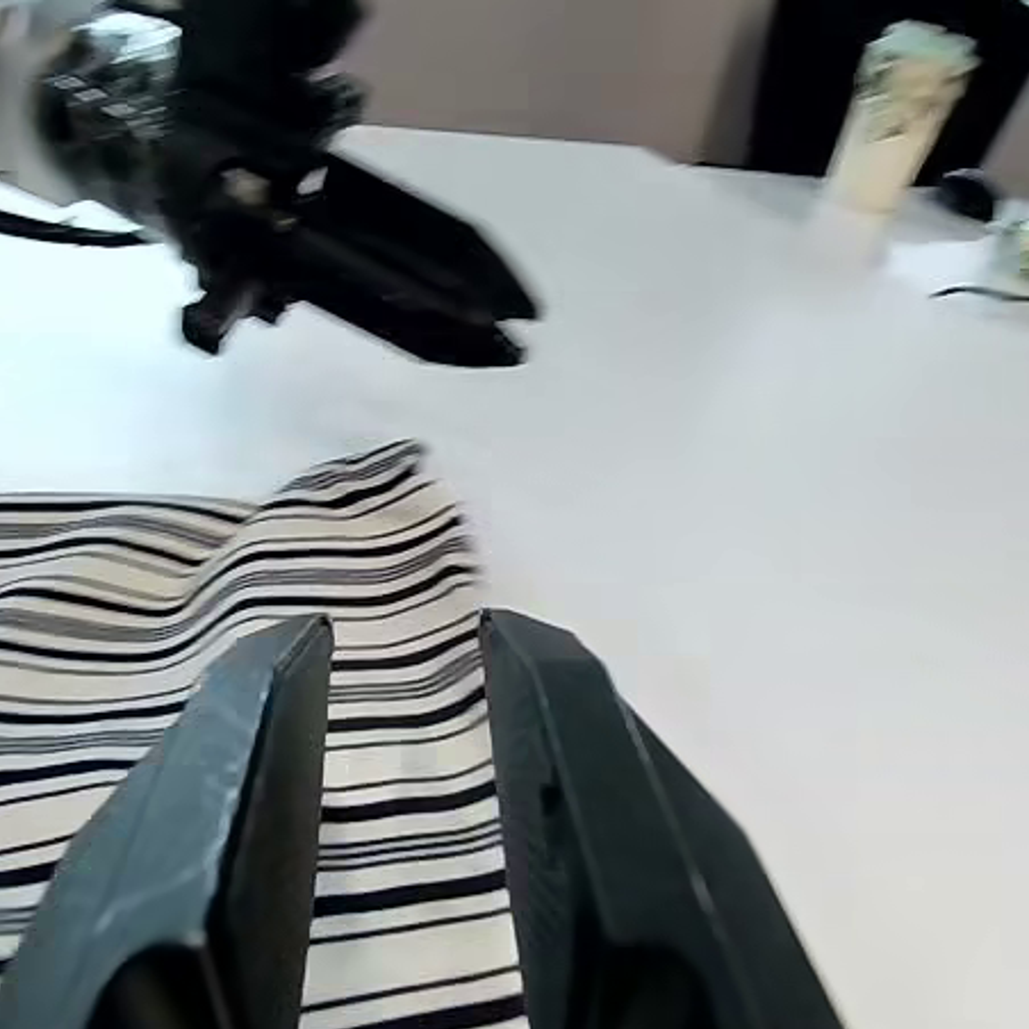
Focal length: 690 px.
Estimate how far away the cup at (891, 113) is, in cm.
66.8
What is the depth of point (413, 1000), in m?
0.142
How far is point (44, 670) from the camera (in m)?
0.192
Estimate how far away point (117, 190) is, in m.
0.222
